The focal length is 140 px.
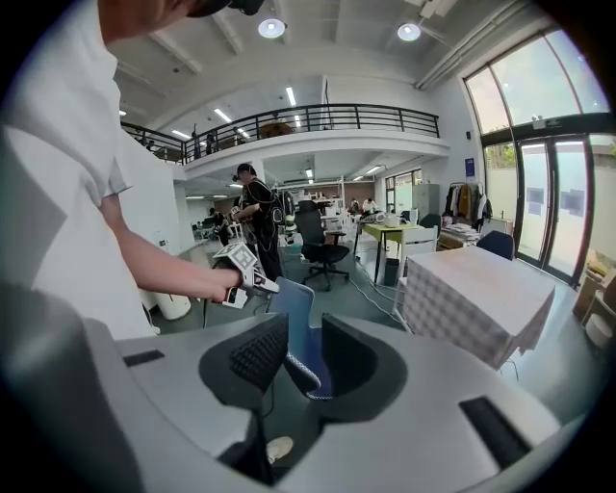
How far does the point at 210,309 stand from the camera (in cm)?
158.4

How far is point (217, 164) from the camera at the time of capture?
10.689 feet

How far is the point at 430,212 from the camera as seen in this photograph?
11.978 feet

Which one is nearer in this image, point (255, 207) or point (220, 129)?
point (255, 207)

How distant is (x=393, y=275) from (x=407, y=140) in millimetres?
3573

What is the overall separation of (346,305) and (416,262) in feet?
3.288

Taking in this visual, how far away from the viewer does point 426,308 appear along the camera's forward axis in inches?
23.30

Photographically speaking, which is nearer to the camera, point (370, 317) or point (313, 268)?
point (370, 317)

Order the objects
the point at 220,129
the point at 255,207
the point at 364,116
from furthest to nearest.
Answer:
the point at 220,129 > the point at 364,116 > the point at 255,207

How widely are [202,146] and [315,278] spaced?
5267mm

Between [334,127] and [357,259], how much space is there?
3.397 m

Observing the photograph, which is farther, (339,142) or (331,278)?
(339,142)

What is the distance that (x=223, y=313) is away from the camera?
5.012ft

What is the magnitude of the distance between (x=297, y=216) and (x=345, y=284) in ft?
3.704

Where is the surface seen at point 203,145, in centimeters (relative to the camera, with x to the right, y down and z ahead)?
(-331.3, -313.7, 354.6)

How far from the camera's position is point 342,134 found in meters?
2.788

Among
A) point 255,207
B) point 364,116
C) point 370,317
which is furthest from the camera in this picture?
point 364,116

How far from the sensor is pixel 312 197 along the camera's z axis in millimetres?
3923

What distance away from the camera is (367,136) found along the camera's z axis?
279.6cm

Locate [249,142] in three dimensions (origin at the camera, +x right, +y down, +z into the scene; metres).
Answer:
(-1.375, -2.421, 2.951)

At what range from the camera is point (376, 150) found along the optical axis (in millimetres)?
3098

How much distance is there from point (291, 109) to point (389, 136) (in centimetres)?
255.9

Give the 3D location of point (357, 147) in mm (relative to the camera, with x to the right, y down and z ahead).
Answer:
(1192, -2271, 2976)
